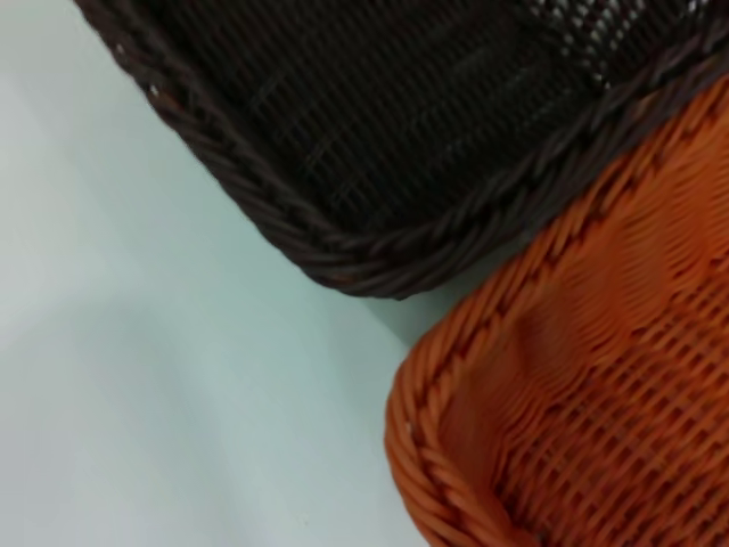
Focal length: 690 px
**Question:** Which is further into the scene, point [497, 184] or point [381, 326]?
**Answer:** point [381, 326]

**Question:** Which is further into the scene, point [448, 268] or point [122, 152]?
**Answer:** point [122, 152]

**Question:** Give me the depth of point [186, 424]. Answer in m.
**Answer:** 0.272 m

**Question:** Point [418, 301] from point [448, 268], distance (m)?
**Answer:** 0.093 m

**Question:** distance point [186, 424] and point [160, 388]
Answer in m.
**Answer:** 0.018 m

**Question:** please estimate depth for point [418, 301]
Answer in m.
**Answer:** 0.286 m

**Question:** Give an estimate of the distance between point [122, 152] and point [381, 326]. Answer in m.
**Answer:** 0.141 m

